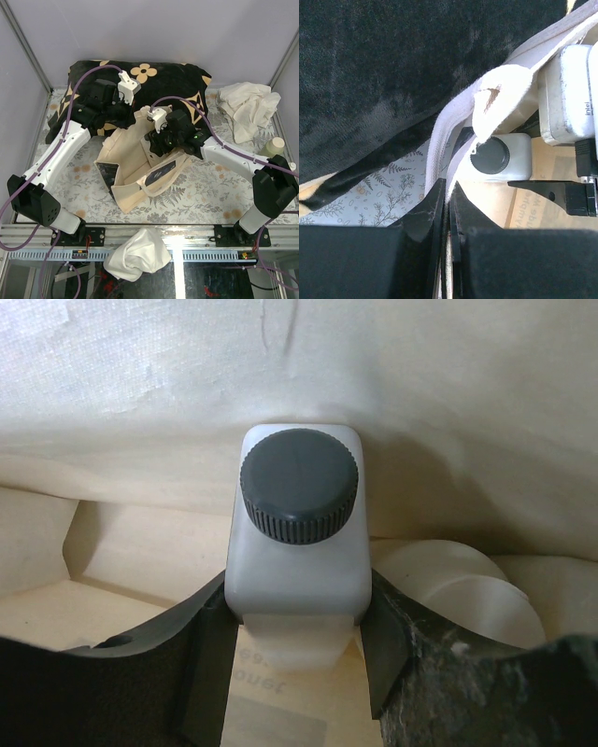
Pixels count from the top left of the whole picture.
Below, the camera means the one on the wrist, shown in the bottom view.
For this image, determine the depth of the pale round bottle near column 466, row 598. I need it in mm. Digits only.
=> 124
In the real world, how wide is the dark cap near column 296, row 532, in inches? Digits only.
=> 1.2
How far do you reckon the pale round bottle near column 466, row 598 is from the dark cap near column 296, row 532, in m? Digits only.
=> 0.068
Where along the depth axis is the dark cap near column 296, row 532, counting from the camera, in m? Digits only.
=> 0.096
